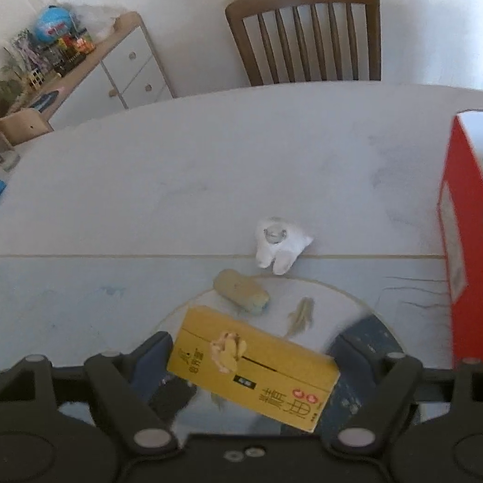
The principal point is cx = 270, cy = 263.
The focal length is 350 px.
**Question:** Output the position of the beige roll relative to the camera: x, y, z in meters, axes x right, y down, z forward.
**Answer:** (-0.013, 0.028, 0.285)

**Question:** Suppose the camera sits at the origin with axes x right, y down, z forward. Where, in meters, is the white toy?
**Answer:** (0.020, -0.012, 0.288)

